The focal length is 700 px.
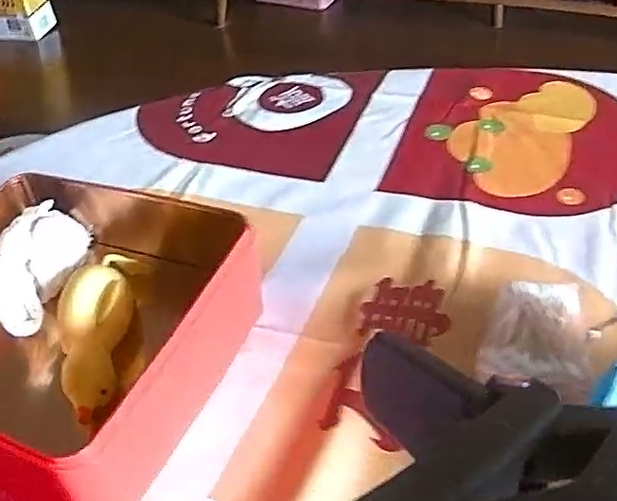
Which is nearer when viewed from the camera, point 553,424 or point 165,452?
point 553,424

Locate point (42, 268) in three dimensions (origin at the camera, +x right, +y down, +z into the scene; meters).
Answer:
(-0.163, 0.013, 0.415)

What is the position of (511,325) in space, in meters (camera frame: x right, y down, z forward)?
(0.114, 0.042, 0.380)

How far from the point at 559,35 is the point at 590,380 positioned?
162.0 cm

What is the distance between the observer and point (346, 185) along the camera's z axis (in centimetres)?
52.9

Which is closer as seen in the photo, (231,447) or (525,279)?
(231,447)

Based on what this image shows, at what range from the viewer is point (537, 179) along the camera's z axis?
0.517 metres

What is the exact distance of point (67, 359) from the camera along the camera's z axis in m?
0.368

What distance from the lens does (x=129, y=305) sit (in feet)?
1.338

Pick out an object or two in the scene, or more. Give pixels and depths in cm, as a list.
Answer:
- yellow rubber duck (96, 332): 38.4 cm
- white soft toy (35, 275): 41.4 cm

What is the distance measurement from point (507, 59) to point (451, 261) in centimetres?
140.2

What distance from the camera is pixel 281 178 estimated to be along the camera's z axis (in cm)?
54.4

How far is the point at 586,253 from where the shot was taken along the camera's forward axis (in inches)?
17.80

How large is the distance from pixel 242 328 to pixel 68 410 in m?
0.110

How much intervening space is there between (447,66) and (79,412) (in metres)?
1.535

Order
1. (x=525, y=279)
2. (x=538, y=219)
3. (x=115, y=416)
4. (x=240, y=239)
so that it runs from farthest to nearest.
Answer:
(x=538, y=219)
(x=525, y=279)
(x=240, y=239)
(x=115, y=416)

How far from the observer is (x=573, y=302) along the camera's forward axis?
39.1 centimetres

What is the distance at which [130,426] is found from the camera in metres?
0.307
